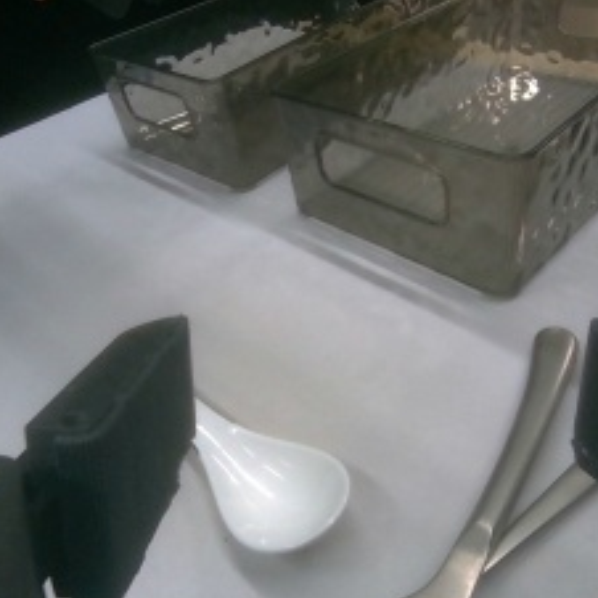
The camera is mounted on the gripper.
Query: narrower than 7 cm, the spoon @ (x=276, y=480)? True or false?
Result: True.
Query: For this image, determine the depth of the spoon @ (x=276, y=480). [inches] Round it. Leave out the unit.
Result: 9
